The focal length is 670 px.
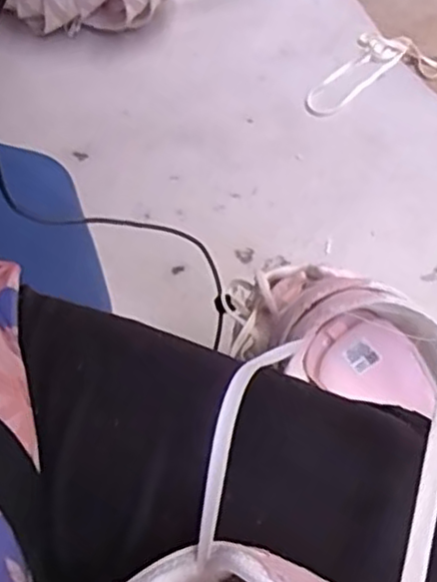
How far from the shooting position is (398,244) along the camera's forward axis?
3.111 feet

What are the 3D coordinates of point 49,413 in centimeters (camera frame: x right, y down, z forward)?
(-9.1, 6.6, 35.9)

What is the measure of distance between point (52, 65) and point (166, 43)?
20.9 cm

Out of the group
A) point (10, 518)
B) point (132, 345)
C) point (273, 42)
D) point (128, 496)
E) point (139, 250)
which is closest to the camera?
point (10, 518)

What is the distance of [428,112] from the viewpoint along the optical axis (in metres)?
1.068

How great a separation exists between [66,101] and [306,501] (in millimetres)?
980

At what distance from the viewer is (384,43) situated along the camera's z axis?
3.777ft

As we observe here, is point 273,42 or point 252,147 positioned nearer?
point 252,147

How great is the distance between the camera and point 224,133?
42.34 inches

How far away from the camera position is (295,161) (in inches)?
40.61

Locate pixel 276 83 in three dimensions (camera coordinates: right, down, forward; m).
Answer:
(0.099, -0.352, 1.129)

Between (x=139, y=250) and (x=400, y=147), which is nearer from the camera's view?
(x=139, y=250)

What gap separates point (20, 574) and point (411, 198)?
81.0cm

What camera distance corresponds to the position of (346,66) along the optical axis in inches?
44.73

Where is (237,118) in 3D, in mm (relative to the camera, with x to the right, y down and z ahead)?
(32, -283, 1091)

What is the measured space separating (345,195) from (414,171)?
115 millimetres

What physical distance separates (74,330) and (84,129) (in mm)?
766

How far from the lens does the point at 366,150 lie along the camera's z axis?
103.7cm

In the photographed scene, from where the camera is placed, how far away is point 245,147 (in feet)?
3.465

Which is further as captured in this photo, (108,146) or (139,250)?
(108,146)

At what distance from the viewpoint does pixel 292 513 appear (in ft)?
1.035

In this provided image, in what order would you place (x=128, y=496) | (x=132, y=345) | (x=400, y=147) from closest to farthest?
(x=128, y=496), (x=132, y=345), (x=400, y=147)

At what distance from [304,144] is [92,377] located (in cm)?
75.9
